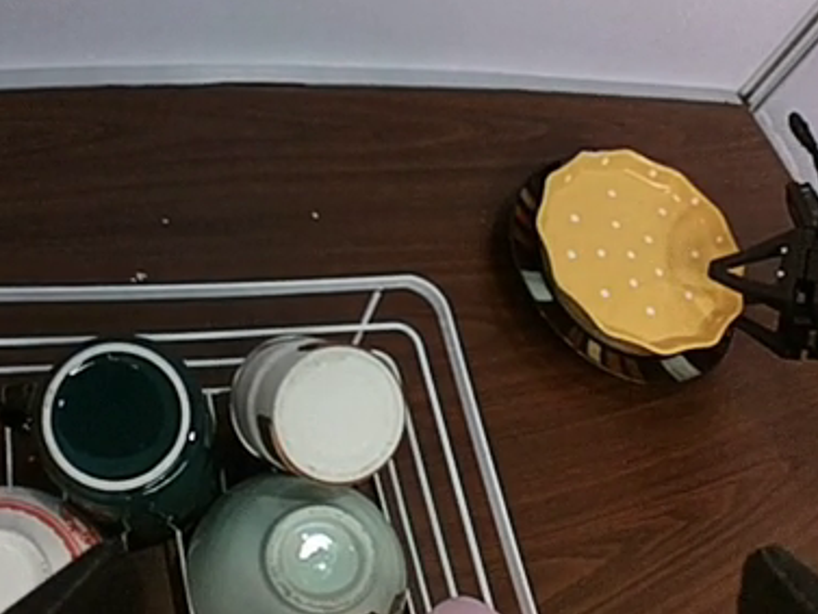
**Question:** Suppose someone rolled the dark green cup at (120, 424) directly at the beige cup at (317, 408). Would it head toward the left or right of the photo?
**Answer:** right

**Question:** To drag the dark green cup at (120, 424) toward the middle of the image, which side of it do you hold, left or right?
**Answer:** right

